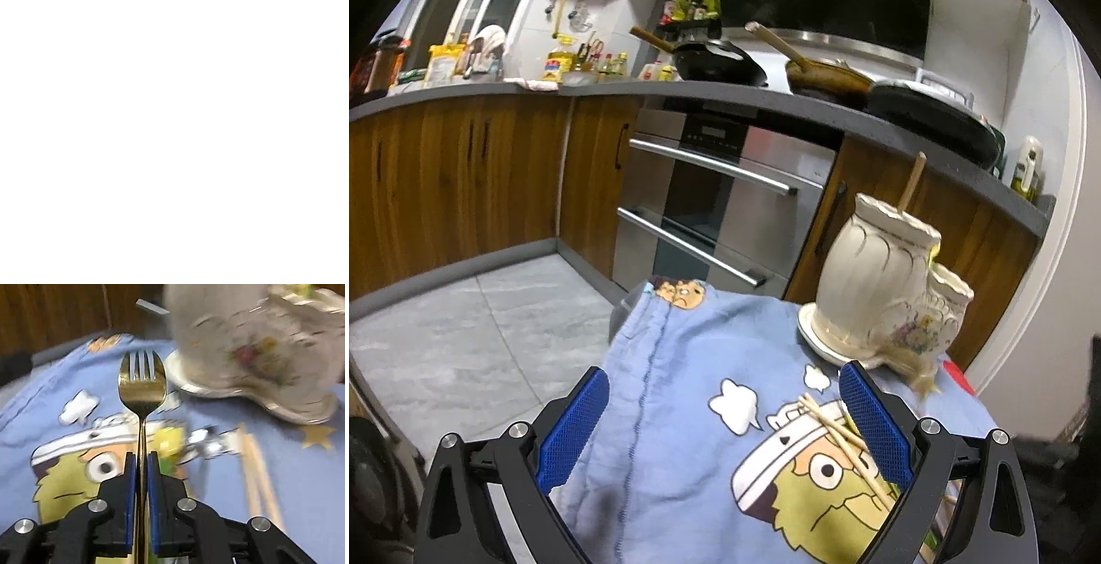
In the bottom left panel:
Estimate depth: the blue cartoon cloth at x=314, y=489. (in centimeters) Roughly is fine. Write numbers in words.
Sixteen centimetres
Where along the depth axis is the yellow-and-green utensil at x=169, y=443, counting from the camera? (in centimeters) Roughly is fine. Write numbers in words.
Nineteen centimetres
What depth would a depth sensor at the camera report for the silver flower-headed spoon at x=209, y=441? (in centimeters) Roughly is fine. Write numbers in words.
Twenty centimetres
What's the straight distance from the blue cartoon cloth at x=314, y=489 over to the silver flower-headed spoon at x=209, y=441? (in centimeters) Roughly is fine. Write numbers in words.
Ten centimetres
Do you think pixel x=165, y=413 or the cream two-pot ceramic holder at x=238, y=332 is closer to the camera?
The cream two-pot ceramic holder at x=238, y=332
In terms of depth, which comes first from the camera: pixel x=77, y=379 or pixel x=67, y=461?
Pixel x=67, y=461
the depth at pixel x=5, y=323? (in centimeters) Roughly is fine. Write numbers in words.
Ninety-five centimetres
